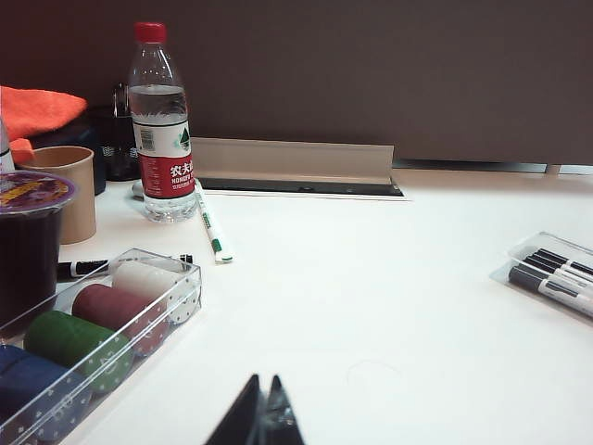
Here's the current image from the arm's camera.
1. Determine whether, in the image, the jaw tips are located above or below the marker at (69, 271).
The jaw tips appear below the marker at (69, 271) in the image.
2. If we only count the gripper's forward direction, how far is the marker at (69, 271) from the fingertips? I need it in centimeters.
26.2 cm ahead.
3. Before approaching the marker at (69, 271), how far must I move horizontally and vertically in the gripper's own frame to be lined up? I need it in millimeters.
Shift 216 mm left and 154 mm down.
